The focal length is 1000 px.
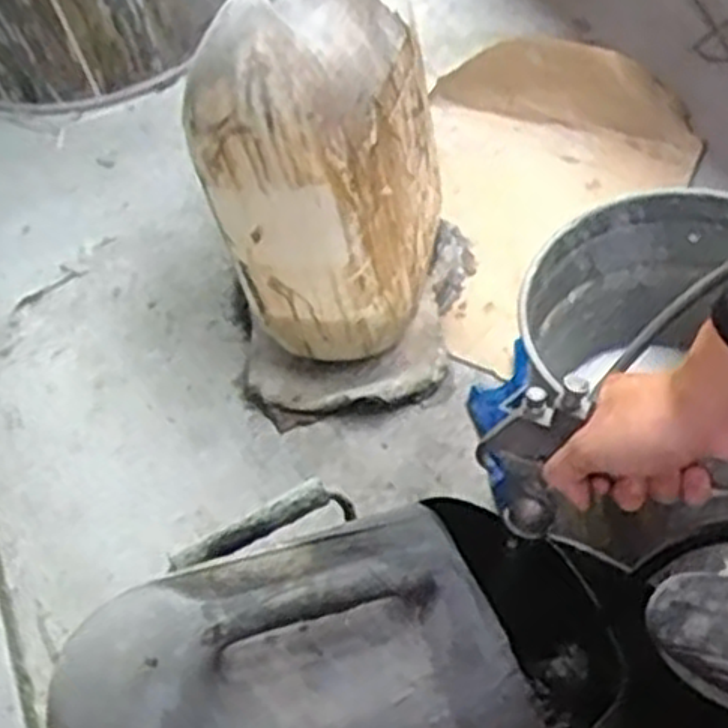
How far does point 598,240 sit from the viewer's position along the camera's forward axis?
0.99 meters

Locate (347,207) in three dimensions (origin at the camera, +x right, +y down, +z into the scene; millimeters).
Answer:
(-16, -172, 1120)

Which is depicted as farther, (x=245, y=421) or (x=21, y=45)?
(x=21, y=45)

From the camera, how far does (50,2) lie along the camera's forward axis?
5.869 feet

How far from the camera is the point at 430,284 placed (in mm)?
1395

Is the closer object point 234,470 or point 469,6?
point 234,470

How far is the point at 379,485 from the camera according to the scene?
1256mm

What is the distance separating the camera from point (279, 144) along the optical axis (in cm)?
105.1

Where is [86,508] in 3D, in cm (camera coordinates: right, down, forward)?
(-34.5, 18.2, 129.6)

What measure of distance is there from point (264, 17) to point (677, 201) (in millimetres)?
455

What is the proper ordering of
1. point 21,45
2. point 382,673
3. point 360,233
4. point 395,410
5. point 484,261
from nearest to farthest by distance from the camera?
1. point 382,673
2. point 360,233
3. point 395,410
4. point 484,261
5. point 21,45

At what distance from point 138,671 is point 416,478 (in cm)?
71.7

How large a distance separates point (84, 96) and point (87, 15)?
0.570 ft

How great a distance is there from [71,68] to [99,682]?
1573 millimetres

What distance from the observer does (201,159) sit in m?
1.10

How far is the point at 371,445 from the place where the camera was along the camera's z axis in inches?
50.67

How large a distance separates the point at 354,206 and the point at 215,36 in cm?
22.3

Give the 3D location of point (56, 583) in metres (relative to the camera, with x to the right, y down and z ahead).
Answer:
(-0.368, 0.266, 1.247)

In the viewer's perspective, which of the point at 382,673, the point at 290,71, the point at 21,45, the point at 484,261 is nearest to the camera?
the point at 382,673

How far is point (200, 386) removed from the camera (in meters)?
1.40

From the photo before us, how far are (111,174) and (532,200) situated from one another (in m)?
0.76

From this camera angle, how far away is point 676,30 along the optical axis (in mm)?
1731

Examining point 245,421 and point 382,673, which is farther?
point 245,421
